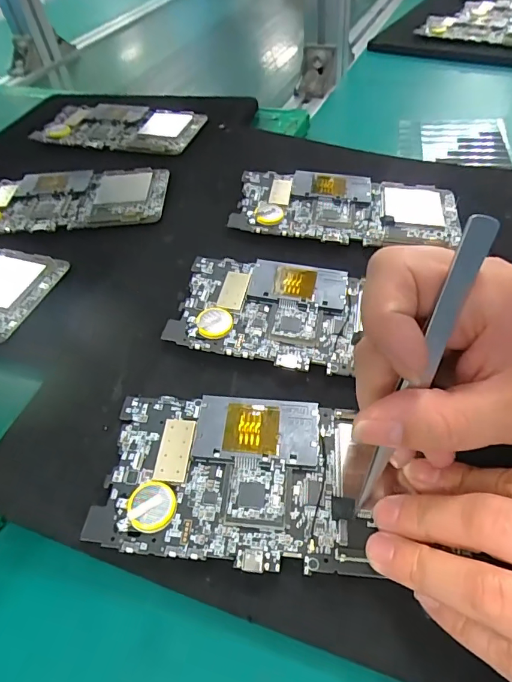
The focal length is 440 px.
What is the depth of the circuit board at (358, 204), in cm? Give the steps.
Opposite edges: (237, 204), (460, 225)
Real size ≈ 15.8 cm
Apparent size = √((460 - 237)² + (225 - 204)²) = 224 px
Depth = focal length · real size / apparent size = 440 · 15.8 / 224 = 31.0 cm
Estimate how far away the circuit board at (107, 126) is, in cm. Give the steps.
Opposite edges: (29, 137), (207, 117)
Real size ≈ 16.5 cm
Apparent size = √((207 - 29)² + (137 - 117)²) = 179 px
Depth = focal length · real size / apparent size = 440 · 16.5 / 179 = 40.6 cm
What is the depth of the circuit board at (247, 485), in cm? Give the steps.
Opposite edges: (88, 510), (372, 532)
Real size ≈ 12.7 cm
Apparent size = √((372 - 88)² + (532 - 510)²) = 285 px
Depth = focal length · real size / apparent size = 440 · 12.7 / 285 = 19.6 cm
